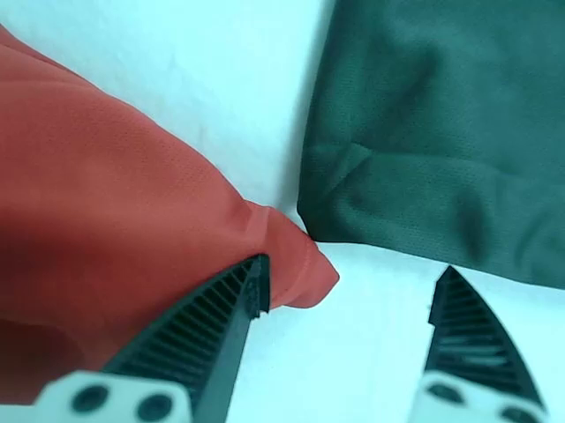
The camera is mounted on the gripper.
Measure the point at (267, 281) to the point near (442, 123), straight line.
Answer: 3.3 inches
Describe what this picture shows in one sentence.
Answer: A wrist camera looks down past two ribbed gripper fingers at a piece of red fabric and a piece of dark green fabric on a pale surface.
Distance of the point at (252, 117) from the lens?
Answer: 6.5 inches
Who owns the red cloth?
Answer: The photo can't show who owns the red cloth, so I can't tell.
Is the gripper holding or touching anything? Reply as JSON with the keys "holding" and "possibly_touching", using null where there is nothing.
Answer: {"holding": null, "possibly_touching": "red fabric"}
